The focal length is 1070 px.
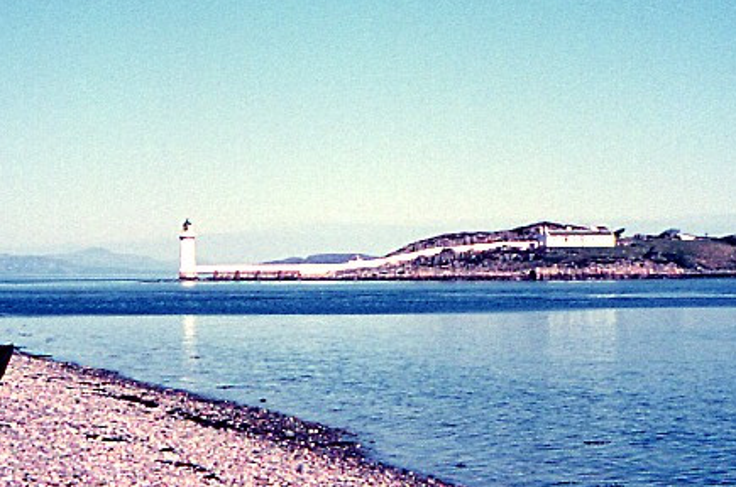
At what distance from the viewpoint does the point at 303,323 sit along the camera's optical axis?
7614cm

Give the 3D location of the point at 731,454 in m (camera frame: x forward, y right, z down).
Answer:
(23.92, 8.03, 4.65)

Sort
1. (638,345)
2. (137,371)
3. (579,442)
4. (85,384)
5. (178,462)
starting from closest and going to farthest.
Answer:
(178,462) < (579,442) < (85,384) < (137,371) < (638,345)

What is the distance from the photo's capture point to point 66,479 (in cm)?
1757

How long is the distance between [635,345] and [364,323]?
24.5 meters

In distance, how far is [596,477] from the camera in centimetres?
2111

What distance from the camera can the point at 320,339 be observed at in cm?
6036

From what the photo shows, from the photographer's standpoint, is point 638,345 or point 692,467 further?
point 638,345

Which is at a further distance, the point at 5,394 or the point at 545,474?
the point at 5,394

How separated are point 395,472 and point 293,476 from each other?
7.56 feet

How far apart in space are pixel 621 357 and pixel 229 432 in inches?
1078

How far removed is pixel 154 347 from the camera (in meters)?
55.6

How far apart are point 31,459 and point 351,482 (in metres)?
5.72

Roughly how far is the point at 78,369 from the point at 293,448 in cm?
1987

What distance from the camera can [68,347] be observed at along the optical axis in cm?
5473

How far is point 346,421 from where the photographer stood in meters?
28.2

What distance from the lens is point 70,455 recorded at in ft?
65.5

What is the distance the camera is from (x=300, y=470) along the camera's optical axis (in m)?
20.5

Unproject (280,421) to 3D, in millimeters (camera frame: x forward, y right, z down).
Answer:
(27532, -2258, 4572)

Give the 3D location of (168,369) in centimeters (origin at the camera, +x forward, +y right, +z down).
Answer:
(4344, -810, 512)

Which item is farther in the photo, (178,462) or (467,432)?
(467,432)

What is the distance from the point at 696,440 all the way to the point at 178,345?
35585mm

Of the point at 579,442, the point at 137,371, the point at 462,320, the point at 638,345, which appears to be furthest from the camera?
the point at 462,320
